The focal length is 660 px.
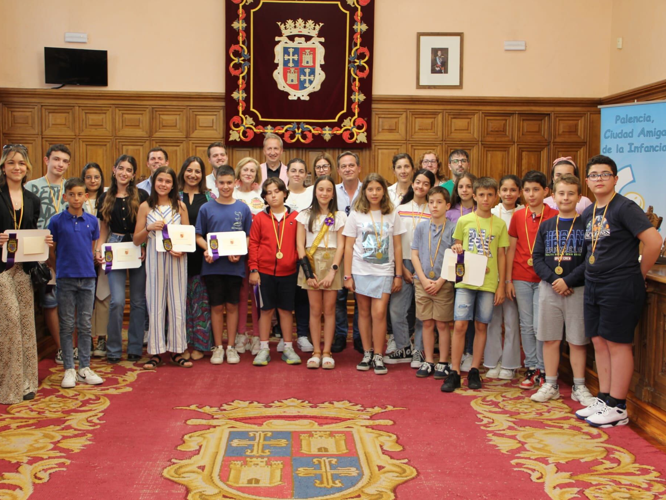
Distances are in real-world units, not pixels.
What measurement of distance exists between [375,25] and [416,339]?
479 cm

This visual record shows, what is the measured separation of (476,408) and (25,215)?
2875 mm

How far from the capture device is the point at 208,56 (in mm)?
8136

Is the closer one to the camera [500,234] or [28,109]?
[500,234]

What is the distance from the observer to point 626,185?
7.03 metres

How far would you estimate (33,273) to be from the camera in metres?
3.97

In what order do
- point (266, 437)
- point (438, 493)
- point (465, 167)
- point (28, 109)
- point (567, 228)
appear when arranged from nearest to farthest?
point (438, 493)
point (266, 437)
point (567, 228)
point (465, 167)
point (28, 109)

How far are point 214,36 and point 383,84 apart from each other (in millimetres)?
2166

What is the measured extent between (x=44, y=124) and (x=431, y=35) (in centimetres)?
486

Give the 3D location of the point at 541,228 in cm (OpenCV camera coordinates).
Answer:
(125, -13, 401)

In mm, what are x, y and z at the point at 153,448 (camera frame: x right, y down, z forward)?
(-845, 937, 3112)

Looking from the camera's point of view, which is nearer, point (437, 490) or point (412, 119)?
point (437, 490)

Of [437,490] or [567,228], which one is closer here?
[437,490]

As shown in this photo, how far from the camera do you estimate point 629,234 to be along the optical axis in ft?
11.3

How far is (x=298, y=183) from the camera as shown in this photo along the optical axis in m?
5.32

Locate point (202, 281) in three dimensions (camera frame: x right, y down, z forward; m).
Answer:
(-0.96, 0.23, 4.84)

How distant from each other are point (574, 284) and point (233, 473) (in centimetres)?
218

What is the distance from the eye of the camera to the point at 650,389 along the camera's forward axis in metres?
3.65

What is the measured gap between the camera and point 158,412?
3.67m

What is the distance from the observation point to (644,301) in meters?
3.68

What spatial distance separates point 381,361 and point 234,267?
1.24 metres

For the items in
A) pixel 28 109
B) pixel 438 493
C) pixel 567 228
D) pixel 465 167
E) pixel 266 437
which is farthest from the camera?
pixel 28 109

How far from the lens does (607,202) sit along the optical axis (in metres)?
3.58
